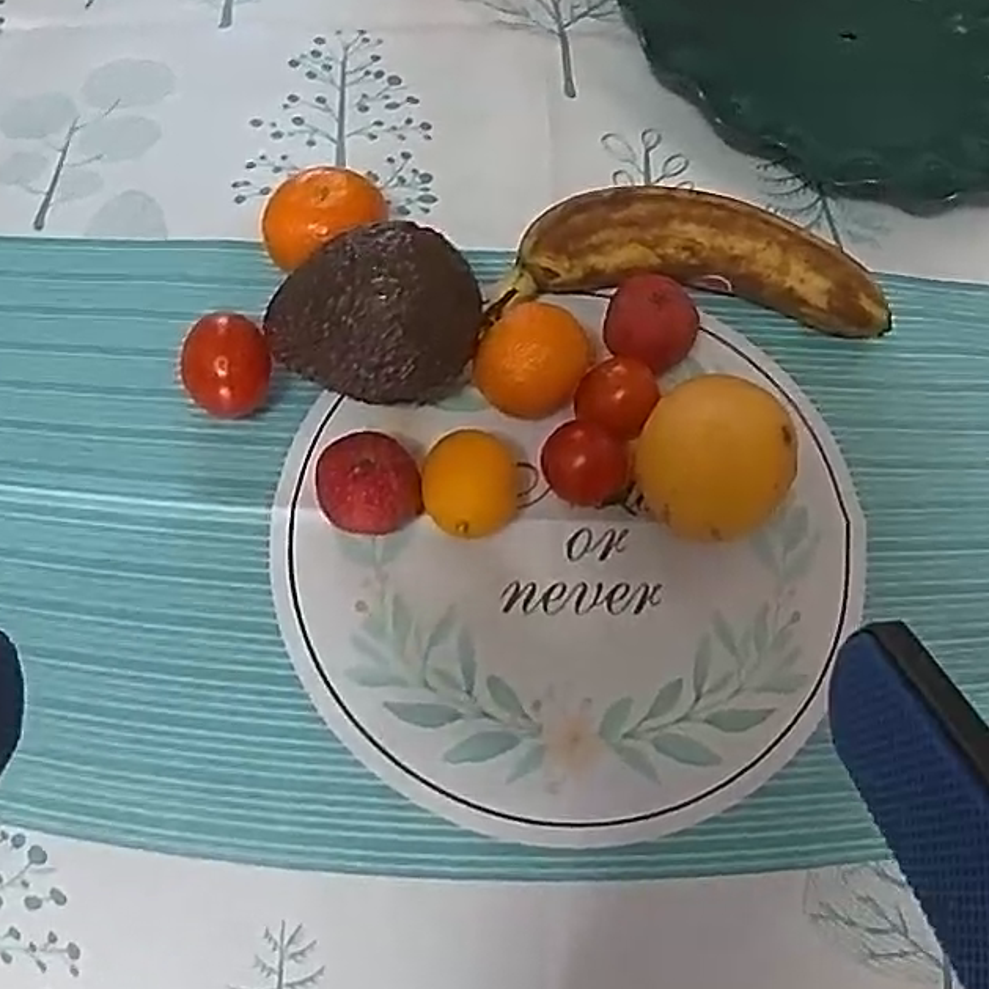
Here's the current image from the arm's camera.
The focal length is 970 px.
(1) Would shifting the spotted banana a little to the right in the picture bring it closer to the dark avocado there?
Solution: no
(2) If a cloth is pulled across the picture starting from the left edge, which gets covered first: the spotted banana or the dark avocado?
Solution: the dark avocado
